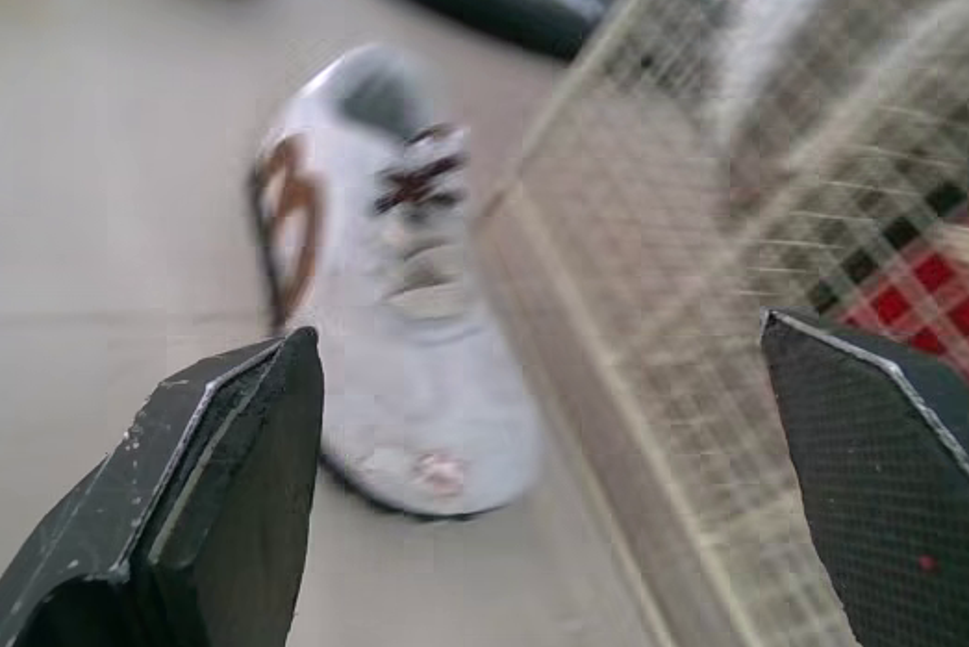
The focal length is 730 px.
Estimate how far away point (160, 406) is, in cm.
7.0
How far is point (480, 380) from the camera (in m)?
0.262
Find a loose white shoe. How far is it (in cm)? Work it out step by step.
Pixel: (397, 332)
Edges: (268, 318), (471, 268)
Apparent size = √((471 - 268)² + (318 - 268)²) = 209 px
Real size ≈ 7.4 cm
Distance from the camera = focal length · real size / apparent size = 730 · 7.4 / 209 = 25.8 cm
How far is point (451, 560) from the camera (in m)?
0.221
